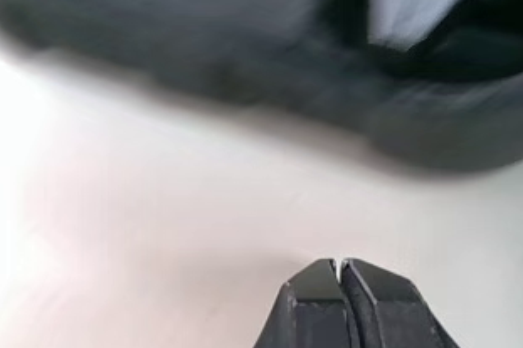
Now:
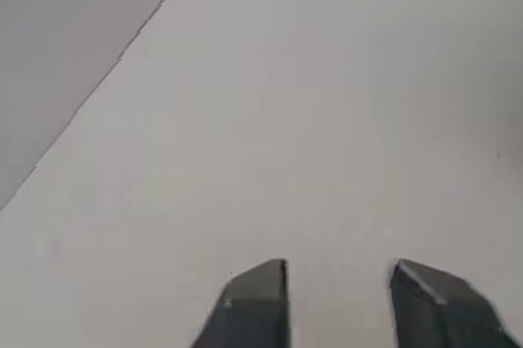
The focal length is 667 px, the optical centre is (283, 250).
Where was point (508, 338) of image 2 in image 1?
on the gripper
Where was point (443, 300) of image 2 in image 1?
on the gripper
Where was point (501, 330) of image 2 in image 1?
on the gripper
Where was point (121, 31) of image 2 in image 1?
out of view
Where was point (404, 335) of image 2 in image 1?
on the gripper
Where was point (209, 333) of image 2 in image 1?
on the gripper
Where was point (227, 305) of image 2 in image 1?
on the gripper
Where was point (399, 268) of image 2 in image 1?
on the gripper
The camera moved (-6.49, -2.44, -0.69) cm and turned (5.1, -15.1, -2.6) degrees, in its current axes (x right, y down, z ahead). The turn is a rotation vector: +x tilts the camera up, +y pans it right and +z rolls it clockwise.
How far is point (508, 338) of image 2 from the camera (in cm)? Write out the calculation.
Same point in image 1: it moves with the camera, so can't triangulate
Depth by eye ≈ 7.2 cm
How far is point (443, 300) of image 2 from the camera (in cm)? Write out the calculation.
Same point in image 1: it moves with the camera, so can't triangulate
Depth by eye ≈ 7.8 cm
